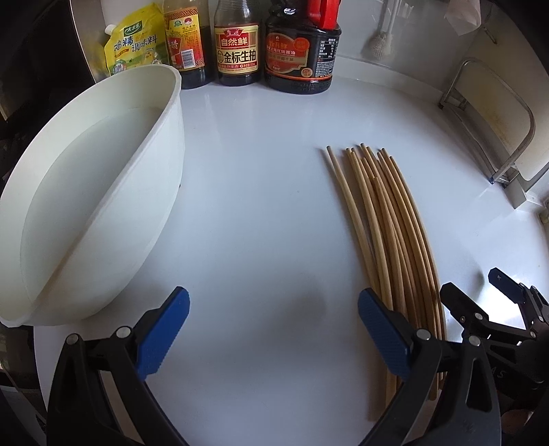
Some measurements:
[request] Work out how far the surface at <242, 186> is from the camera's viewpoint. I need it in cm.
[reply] That's 17.2 cm.
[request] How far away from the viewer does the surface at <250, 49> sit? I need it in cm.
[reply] That's 20.1 cm.
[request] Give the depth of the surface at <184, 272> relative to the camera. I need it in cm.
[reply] The surface at <184, 272> sits about 13.9 cm away.
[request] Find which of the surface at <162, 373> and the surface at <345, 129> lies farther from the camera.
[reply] My answer is the surface at <345, 129>.
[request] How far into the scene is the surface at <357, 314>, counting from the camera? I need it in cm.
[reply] Maybe 13.0 cm.
